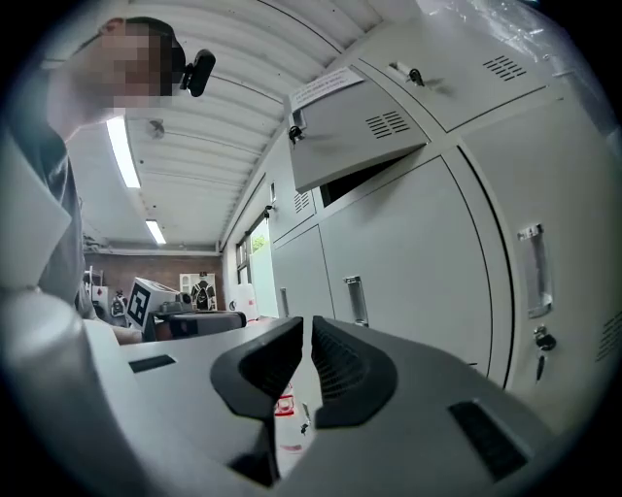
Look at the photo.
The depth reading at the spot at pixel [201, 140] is 126.1 centimeters.
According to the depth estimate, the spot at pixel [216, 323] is 15.6 centimeters from the camera.
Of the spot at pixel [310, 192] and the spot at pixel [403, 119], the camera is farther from the spot at pixel [310, 192].
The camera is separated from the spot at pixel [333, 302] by 32.4 centimeters.
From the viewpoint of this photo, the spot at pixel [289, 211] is 49.4 centimeters away.
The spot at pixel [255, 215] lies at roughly 265.2 centimeters from the camera.
